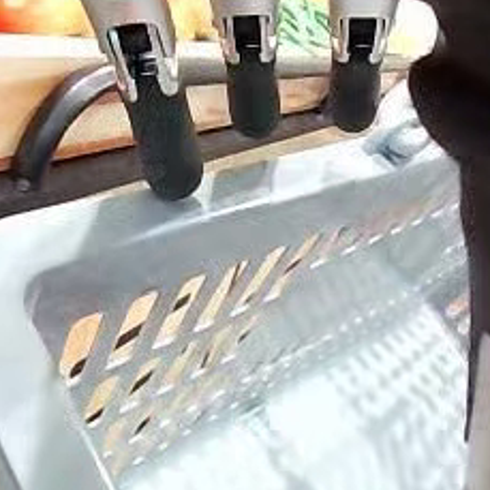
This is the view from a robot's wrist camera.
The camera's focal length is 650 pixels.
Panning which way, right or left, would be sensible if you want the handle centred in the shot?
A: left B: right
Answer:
A
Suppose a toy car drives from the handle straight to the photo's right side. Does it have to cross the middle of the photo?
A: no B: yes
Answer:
B
